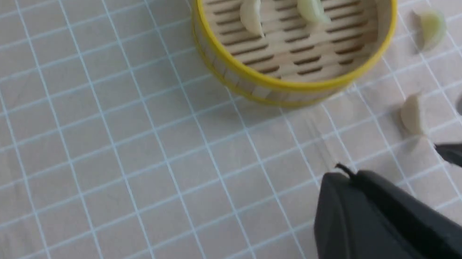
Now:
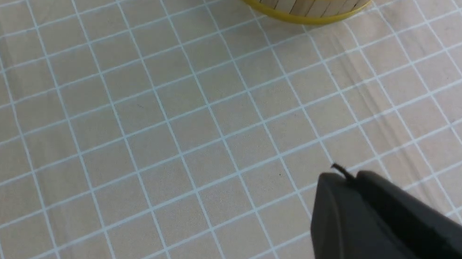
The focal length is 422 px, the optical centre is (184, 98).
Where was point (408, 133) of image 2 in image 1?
hidden
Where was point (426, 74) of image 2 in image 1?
[403, 160]
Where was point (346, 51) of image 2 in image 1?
[322, 135]
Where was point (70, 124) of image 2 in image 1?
[37, 218]
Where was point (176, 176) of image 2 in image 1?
out of view
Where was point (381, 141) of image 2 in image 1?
hidden
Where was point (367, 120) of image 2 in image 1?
hidden
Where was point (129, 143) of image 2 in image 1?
[97, 236]
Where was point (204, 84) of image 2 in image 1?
[176, 173]
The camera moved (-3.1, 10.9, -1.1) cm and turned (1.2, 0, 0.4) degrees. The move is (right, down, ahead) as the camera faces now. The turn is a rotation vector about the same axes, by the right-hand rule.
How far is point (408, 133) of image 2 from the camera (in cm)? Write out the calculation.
In image 1: hidden, so can't triangulate
Depth: about 47.1 cm
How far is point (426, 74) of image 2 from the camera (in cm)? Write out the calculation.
In image 1: (403, 160)
Lens distortion: small
Without the rotation = (403, 160) rotated by (-1.2, 0, -0.4) degrees = (404, 168)
Parallax in y = 168 - 74 = 94 px
Pixels from centre = 168 - 98 = 70 px
Depth = (focal length * move down - pixels from centre * move ahead) / parallax = (422 * 10.9 - 70 * (-1.1)) / 94 = (4599.8 - (-77)) / 94 = 4676.8 / 94 = 49.8 cm
